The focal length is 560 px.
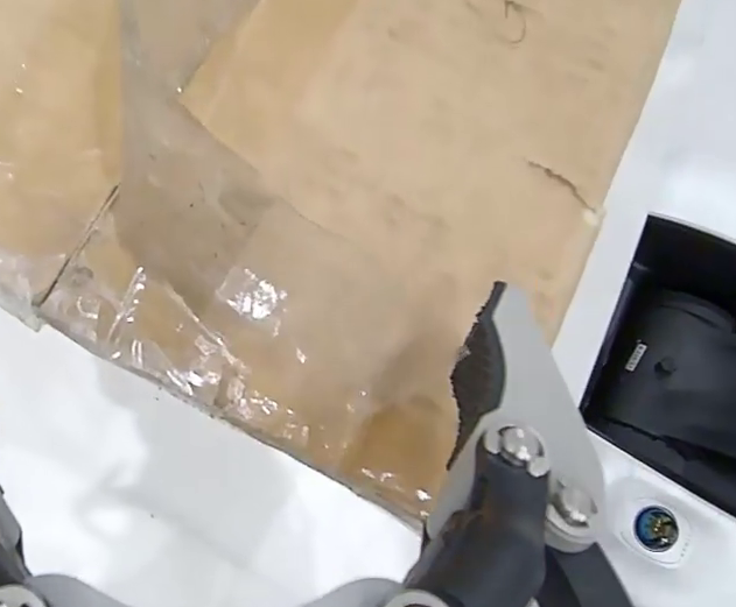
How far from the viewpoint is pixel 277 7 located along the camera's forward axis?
155 millimetres

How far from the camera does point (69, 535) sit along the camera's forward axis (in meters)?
0.258

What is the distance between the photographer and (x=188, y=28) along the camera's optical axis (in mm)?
146

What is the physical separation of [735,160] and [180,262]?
42.9 centimetres

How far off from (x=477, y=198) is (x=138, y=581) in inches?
9.56

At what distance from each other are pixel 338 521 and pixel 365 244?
0.636 feet

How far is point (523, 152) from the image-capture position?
16.6 cm

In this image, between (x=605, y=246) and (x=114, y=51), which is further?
(x=605, y=246)

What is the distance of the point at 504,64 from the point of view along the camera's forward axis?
0.169 metres

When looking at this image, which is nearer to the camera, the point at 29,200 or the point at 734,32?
the point at 29,200

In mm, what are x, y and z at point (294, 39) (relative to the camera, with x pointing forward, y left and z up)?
(155, 19, 75)

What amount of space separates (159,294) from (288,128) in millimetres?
57

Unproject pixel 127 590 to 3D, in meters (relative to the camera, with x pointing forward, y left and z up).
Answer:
(0.265, 0.116, -0.144)

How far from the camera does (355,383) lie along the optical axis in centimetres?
15.0

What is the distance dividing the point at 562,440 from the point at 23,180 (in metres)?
0.131

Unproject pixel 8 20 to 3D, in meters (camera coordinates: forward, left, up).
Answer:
(0.130, 0.097, 0.079)

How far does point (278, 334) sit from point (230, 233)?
0.094 ft

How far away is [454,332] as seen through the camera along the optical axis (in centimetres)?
15.7

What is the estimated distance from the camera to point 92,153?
135mm

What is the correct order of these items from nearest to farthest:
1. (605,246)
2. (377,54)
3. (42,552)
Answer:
(377,54) < (42,552) < (605,246)

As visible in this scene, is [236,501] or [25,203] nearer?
[25,203]

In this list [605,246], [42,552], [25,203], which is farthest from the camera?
[605,246]

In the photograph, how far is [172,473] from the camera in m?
0.277
